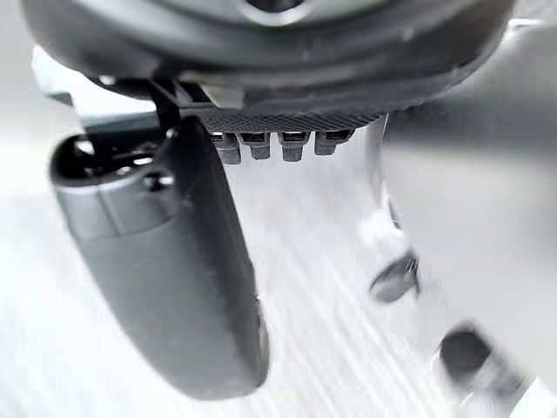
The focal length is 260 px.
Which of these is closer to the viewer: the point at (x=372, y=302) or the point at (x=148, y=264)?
The point at (x=148, y=264) is closer.

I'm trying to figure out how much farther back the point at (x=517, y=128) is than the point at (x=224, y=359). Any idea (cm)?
5.4 cm farther.

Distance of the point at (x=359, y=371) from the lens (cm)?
Depth: 69.1 cm.

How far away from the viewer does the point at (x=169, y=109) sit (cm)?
Estimated at 5.5 cm.

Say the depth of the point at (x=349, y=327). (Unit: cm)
68.4 cm or so.

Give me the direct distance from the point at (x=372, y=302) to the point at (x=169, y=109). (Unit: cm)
About 70.1 cm.

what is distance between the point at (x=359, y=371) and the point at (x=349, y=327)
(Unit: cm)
Just about 12.3 cm.

